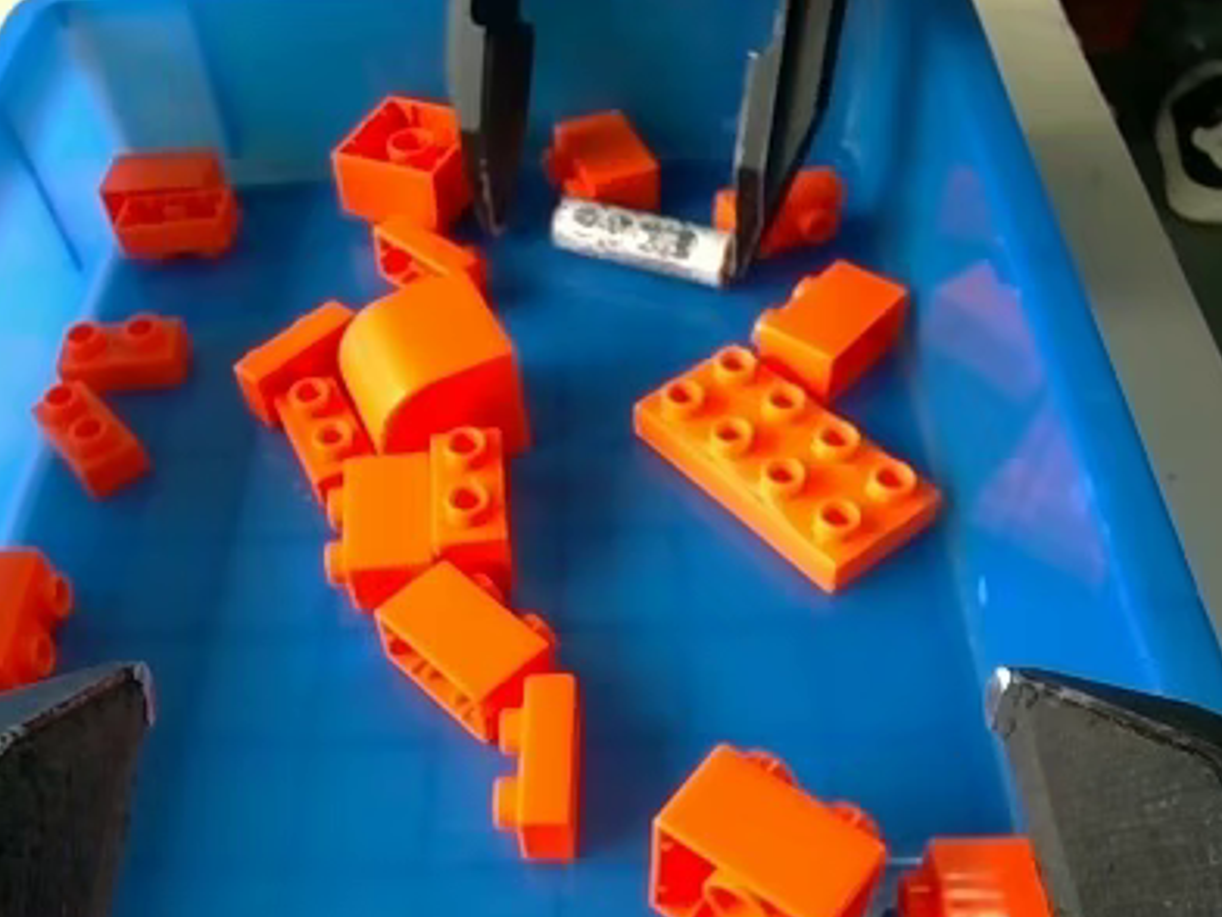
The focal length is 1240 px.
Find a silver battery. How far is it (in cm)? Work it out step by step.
Position in the image: (625, 235)
Edges: (552, 219), (728, 260)
Size in the image = √((728 − 552)² + (260 − 219)²) = 181 px
Actual size ≈ 4.5 cm
Distance from the camera = focal length × actual size / size in the image = 1240 × 4.5 / 181 = 30.8 cm
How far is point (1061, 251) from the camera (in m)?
0.217
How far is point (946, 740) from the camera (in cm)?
22.0
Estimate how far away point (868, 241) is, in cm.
30.0
